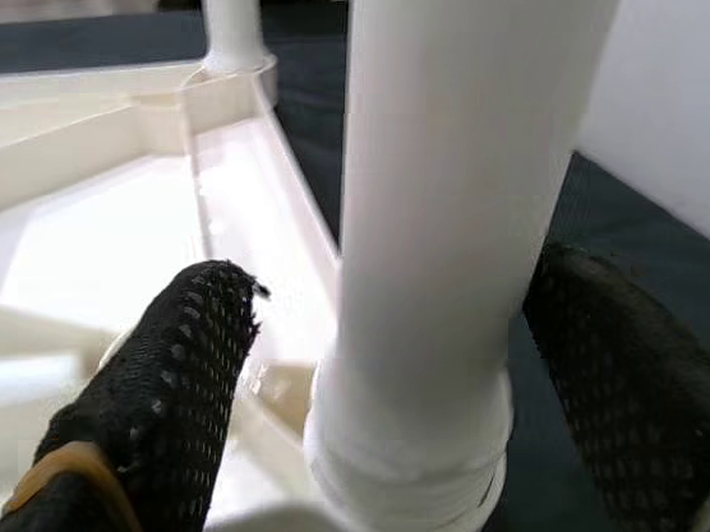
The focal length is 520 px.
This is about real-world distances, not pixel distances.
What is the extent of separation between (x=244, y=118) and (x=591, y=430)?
32.9 cm

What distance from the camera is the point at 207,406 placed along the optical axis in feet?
0.237

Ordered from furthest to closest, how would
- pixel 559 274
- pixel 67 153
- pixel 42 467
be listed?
pixel 67 153
pixel 559 274
pixel 42 467

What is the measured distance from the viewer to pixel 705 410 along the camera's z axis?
5.8 centimetres

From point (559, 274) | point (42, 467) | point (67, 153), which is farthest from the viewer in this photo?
point (67, 153)

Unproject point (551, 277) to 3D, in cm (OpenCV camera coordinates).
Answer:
(3.2, 0.2, 8.6)

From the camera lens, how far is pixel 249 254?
0.778ft

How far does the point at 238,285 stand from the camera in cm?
9.6

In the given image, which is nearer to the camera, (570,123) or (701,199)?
(570,123)

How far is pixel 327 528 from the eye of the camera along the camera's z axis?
113 mm

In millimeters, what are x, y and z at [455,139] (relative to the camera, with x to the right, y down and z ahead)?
(12, -15, 61)

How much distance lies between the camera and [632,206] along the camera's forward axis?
1.074 feet

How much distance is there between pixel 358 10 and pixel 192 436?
0.058 meters

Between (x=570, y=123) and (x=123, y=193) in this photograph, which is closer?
(x=570, y=123)

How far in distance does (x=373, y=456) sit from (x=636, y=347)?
0.160 ft

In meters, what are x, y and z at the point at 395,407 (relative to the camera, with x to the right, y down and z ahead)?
(0.007, 0.024, 0.088)

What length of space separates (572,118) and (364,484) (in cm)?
7.3

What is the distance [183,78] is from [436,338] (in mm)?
326

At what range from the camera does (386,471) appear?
9.5 cm

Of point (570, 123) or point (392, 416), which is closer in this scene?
point (570, 123)

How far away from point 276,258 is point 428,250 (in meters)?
0.171

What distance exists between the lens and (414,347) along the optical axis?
7.9 cm

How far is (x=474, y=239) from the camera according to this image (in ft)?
0.221
